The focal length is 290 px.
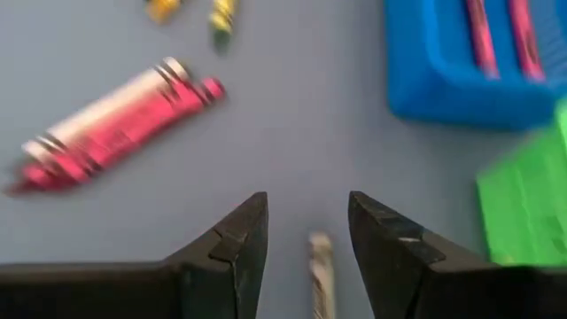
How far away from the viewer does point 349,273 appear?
0.424ft

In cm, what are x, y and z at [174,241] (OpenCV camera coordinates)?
(-4.7, 3.7, 12.7)

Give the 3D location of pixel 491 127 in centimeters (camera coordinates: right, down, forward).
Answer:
(11.4, -1.7, 15.5)

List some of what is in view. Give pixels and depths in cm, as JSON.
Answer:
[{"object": "pale crayon", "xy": [321, 270], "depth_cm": 12.8}]

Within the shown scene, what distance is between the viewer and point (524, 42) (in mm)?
166

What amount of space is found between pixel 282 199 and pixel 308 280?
38mm

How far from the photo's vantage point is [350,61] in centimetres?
16.1

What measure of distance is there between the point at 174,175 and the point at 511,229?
14.9 cm

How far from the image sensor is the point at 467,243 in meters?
0.137

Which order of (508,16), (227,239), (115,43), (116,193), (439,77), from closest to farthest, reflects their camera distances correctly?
1. (227,239)
2. (439,77)
3. (116,193)
4. (115,43)
5. (508,16)

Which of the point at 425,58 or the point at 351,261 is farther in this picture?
the point at 351,261

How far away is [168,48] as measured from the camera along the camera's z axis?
154 mm

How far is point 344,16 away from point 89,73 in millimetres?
144

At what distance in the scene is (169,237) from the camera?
0.127m

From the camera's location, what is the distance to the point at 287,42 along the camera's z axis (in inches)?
6.35

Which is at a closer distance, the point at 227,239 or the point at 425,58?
the point at 227,239

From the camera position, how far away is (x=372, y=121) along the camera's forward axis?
5.97 inches

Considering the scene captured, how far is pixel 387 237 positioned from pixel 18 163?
160mm
